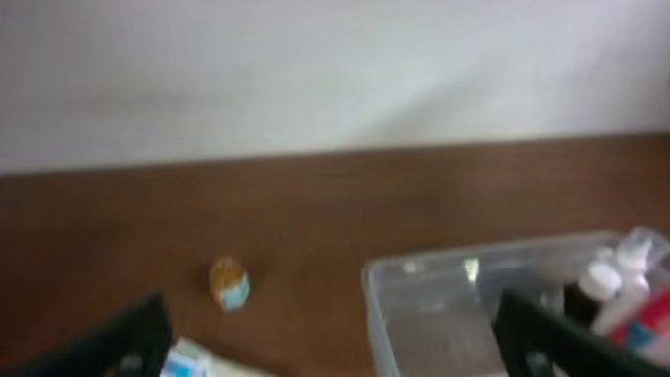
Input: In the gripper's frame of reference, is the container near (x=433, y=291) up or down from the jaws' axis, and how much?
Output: Move 22 cm down.
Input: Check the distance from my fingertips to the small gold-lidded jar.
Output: 34 cm in a straight line.
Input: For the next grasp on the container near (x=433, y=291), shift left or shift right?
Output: Confirmed: right.
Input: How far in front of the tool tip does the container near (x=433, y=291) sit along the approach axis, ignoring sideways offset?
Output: 24 cm in the pointing direction.
